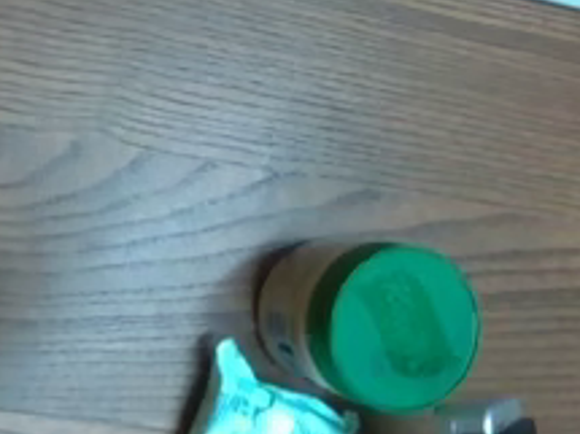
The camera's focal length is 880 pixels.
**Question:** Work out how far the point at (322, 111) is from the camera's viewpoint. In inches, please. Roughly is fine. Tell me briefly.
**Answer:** The depth of the point at (322, 111) is 17in.

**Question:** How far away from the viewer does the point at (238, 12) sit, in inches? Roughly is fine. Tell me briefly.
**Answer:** Relative to the camera, the point at (238, 12) sits at a depth of 16in.

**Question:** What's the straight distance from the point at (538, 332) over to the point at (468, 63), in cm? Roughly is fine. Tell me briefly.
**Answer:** The actual distance between the point at (538, 332) and the point at (468, 63) is close to 14cm.

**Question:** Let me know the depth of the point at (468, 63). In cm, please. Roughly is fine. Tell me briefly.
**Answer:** The depth of the point at (468, 63) is 45cm.

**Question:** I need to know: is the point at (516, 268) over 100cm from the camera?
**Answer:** no

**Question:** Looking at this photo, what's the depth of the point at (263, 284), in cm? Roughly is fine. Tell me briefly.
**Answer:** From where the picture was taken, the point at (263, 284) is about 41cm away.

